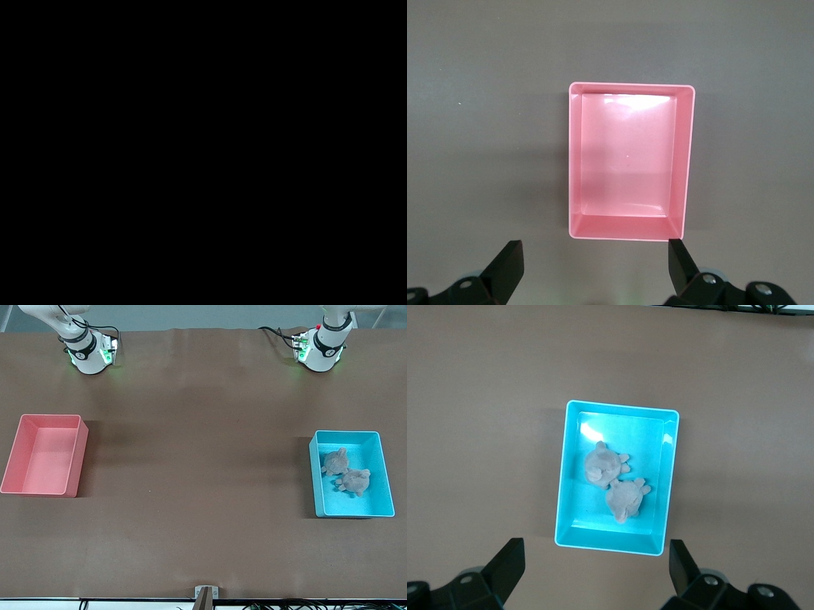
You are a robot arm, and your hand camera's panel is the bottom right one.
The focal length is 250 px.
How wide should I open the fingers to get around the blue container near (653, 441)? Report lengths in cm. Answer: Approx. 24.6 centimetres
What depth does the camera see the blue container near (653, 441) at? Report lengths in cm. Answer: Approx. 63.0 centimetres
